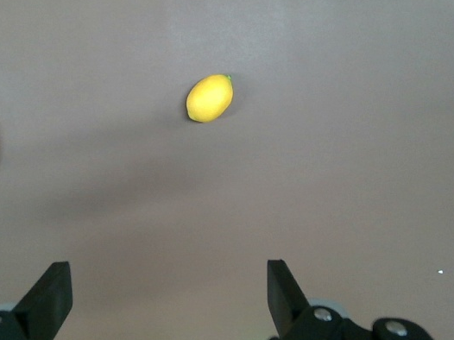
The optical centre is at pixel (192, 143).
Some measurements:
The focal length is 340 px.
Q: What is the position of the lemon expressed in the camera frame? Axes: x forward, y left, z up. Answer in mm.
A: 525, -28, 73
